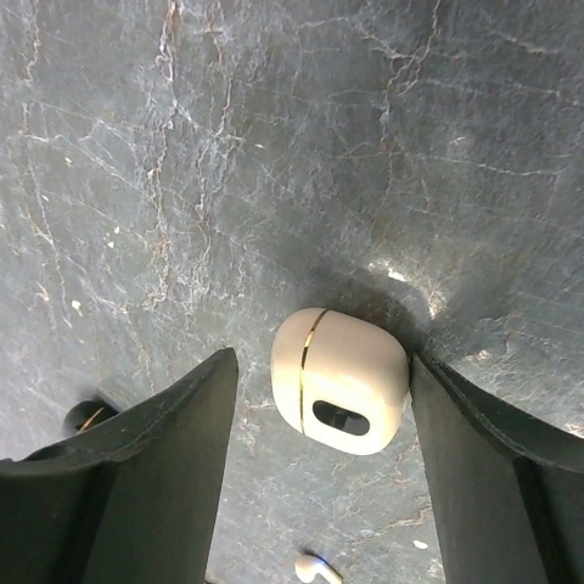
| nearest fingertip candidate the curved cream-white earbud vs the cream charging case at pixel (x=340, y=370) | cream charging case |
